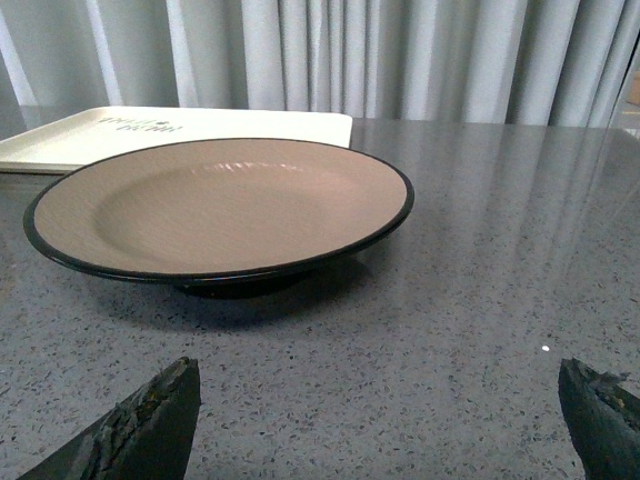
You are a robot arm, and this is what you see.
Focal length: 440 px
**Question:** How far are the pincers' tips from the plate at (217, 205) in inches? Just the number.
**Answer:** 9.9

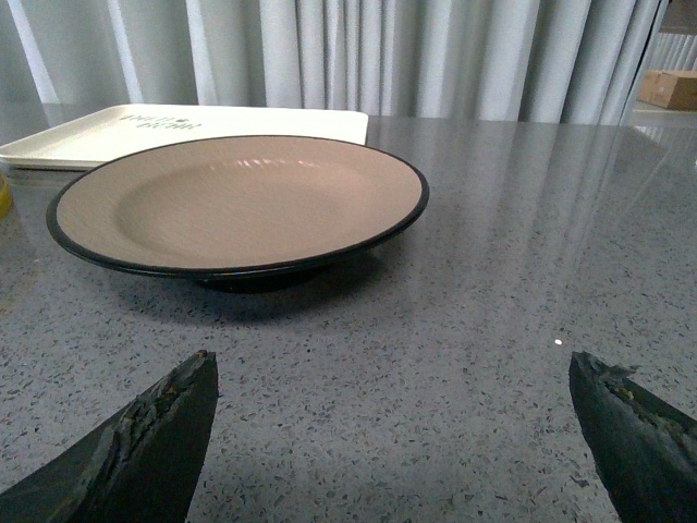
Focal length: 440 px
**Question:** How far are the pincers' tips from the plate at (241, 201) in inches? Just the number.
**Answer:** 9.9

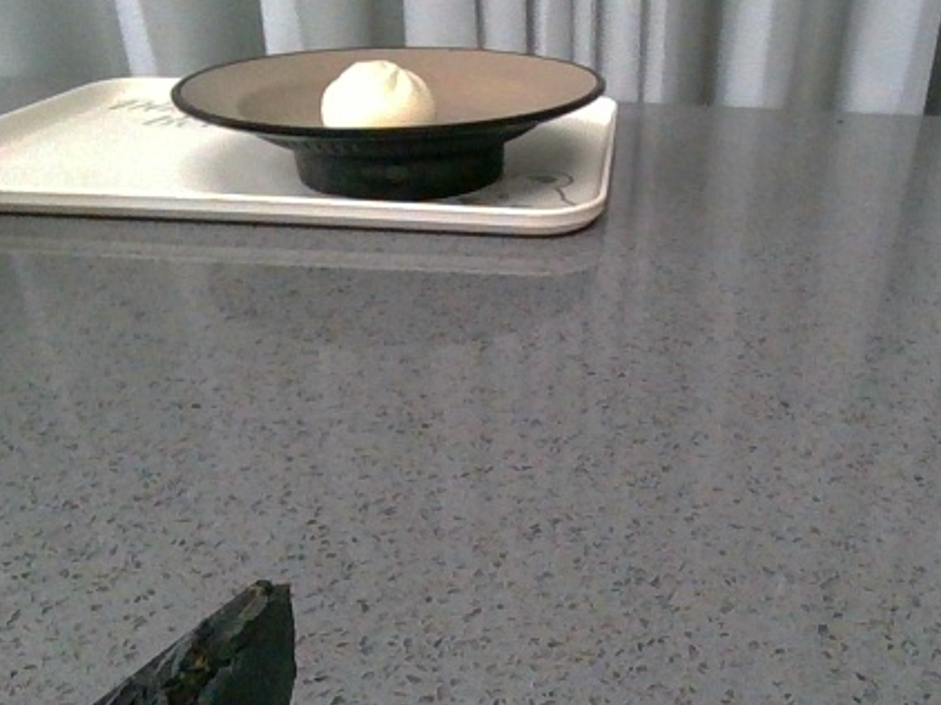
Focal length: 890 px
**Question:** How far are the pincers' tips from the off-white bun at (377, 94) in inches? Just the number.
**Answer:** 15.4

